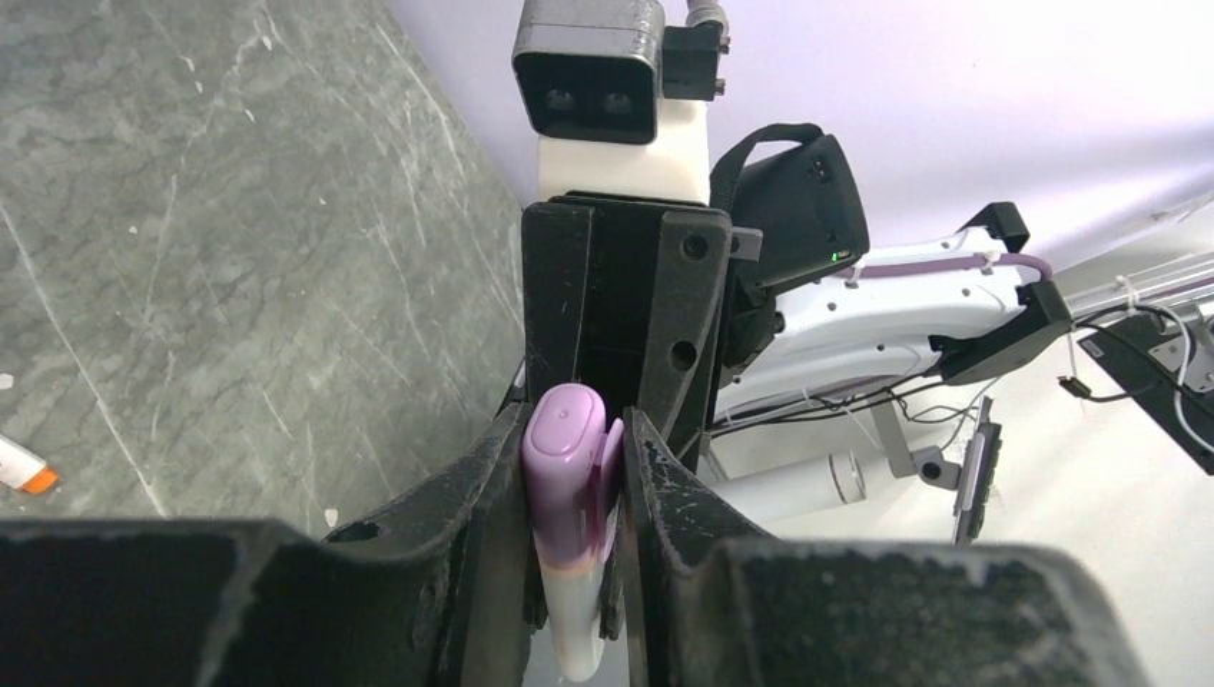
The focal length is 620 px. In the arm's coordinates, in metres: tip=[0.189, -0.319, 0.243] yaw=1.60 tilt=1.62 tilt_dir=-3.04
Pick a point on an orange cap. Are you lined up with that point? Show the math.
Orange cap: at (43, 480)
Where the gripper would land if lowered vertically: (95, 614)
Offset right in the picture ~ -0.044 m
Offset up in the picture ~ 0.035 m
Picture right, in the arm's axes = (cos(yaw), sin(yaw)) = (cos(1.60), sin(1.60)) = (-0.029, 1.000)
Picture up, in the arm's axes = (-sin(yaw), cos(yaw)) = (-1.000, -0.029)
Move = offset right * picture right + offset up * picture up = -0.044 * (-0.029, 1.000) + 0.035 * (-1.000, -0.029) = (-0.034, -0.045) m
Goal = tip + move = (0.189, -0.319) + (-0.034, -0.045) = (0.155, -0.364) m
Distance to move = sqrt((-0.034)**2 + (-0.045)**2) = 0.056 m
Lined up (within 0.02 m)? 0.056 >= 0.02, so no
